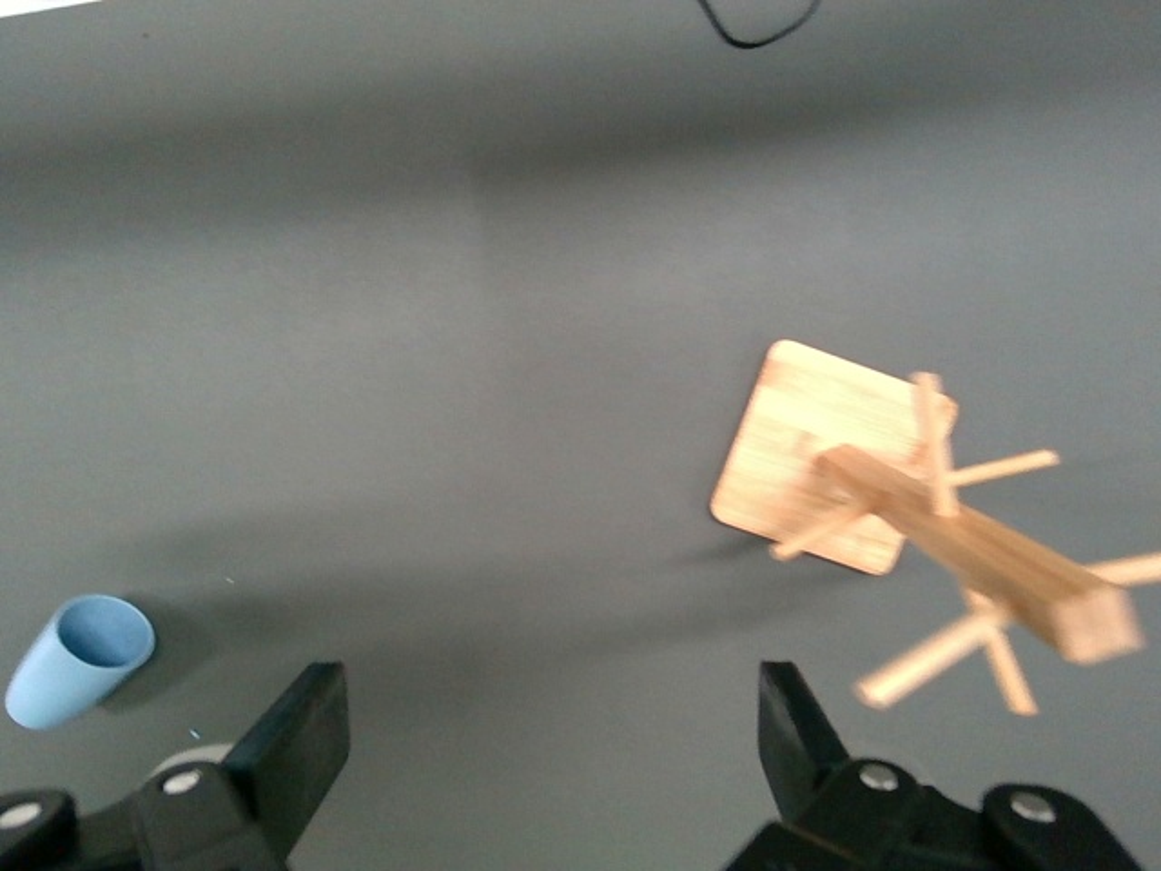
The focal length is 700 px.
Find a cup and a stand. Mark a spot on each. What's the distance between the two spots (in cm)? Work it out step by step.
Cup: pixel (78, 663), depth ≈ 56.1 cm
Stand: pixel (907, 518), depth ≈ 40.0 cm
Offset in the image plane ≈ 60.9 cm
Depth offset = 56.1 - 40.0 = 16.1 cm
Straight-line distance = √(offset in the image plane² + depth offset²) = √(60.9² + 16.1²) = 63.0 cm
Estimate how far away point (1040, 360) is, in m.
0.569
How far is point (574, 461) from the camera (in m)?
0.599
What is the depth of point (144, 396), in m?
0.611
